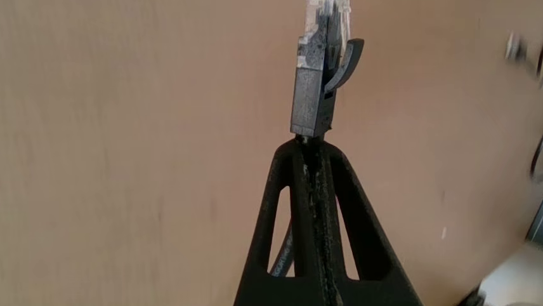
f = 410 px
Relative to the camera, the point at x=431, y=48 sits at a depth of 0.28 metres.
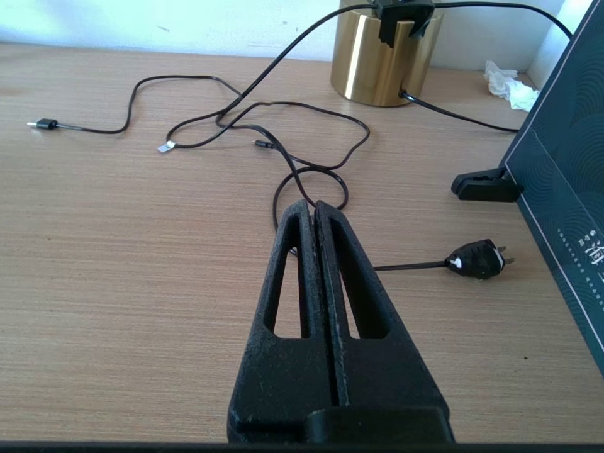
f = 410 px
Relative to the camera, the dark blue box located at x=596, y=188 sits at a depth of 0.32 metres.
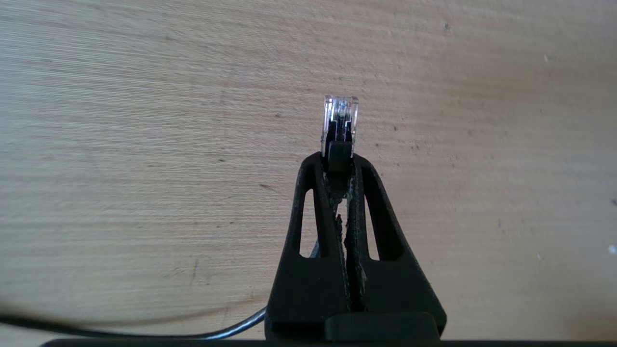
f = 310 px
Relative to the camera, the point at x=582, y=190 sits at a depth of 0.25 metres.
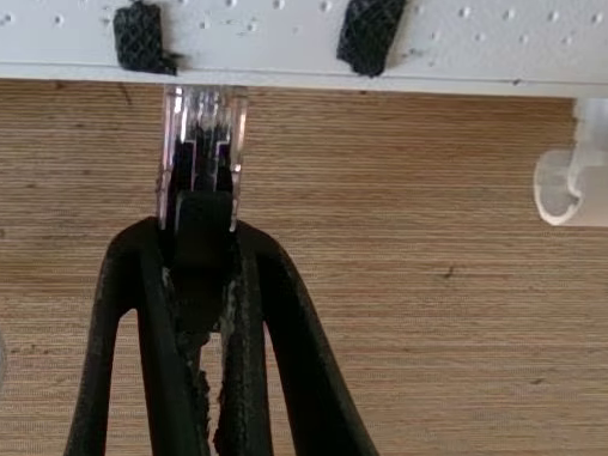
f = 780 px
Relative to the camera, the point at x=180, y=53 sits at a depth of 0.12 metres.
